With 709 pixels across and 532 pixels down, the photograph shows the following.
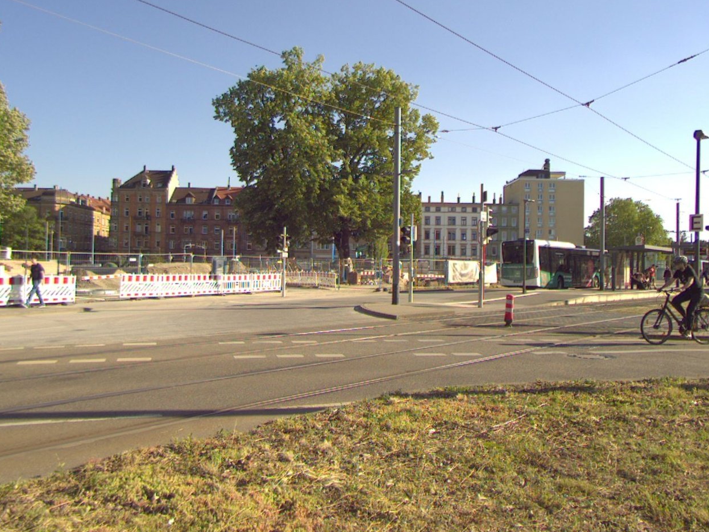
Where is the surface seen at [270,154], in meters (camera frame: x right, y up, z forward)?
(-8.00, 10.15, 52.56)

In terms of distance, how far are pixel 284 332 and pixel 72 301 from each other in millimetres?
12903

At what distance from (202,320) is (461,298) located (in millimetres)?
12345

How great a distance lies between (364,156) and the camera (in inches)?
2145

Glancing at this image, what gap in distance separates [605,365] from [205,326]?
8.06 m

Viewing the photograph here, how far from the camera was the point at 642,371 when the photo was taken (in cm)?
791

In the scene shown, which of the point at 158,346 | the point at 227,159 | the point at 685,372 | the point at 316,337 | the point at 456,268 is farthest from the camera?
the point at 227,159

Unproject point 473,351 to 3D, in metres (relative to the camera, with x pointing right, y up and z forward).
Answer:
(2.05, -1.42, 9.82)

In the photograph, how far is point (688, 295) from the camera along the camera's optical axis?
12.2 m

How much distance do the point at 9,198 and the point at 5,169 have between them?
21.0 ft

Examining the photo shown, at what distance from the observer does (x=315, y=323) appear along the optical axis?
529 inches

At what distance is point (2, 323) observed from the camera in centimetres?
1293

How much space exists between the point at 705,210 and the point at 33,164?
4305cm

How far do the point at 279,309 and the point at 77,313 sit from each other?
5974 millimetres

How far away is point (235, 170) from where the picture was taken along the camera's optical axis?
5246cm

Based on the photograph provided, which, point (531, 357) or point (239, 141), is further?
point (239, 141)

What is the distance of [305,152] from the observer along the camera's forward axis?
52481 mm

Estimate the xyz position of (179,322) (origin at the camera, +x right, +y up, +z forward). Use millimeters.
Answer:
(-4269, -1313, 13508)

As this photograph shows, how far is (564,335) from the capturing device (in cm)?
1241

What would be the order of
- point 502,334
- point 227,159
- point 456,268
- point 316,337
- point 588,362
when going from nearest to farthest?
1. point 588,362
2. point 316,337
3. point 502,334
4. point 456,268
5. point 227,159

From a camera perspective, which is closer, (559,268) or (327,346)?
(327,346)

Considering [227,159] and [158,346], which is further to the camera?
[227,159]

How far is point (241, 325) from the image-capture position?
12839mm
